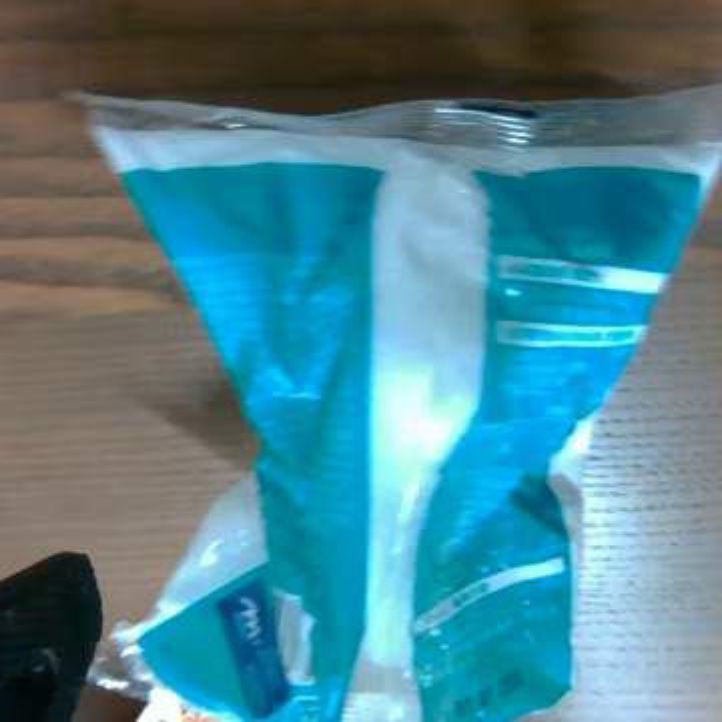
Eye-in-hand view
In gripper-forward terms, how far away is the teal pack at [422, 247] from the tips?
Approx. 38 millimetres.

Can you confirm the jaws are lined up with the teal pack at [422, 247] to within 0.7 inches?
no

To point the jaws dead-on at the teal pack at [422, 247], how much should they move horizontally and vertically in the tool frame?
3 millimetres right; 41 millimetres up.

